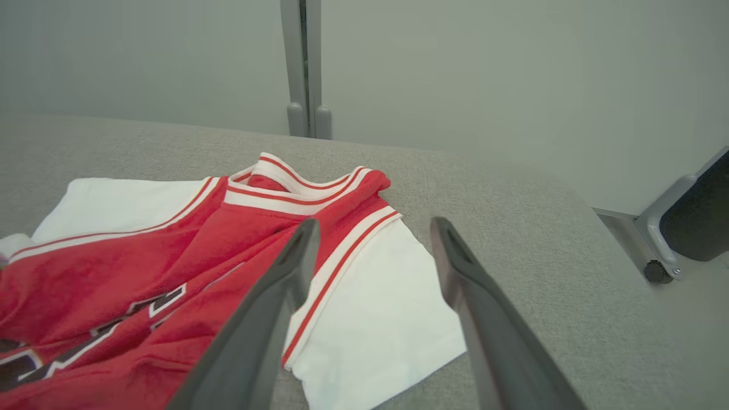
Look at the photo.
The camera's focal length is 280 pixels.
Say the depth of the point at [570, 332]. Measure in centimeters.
It's 21.8 centimeters away.
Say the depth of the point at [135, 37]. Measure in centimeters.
It's 60.0 centimeters away.
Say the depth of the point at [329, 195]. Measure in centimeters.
It's 26.9 centimeters away.
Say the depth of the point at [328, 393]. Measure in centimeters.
It's 17.0 centimeters away.
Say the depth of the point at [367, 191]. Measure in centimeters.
It's 26.5 centimeters away.
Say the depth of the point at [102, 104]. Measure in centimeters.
It's 71.8 centimeters away.
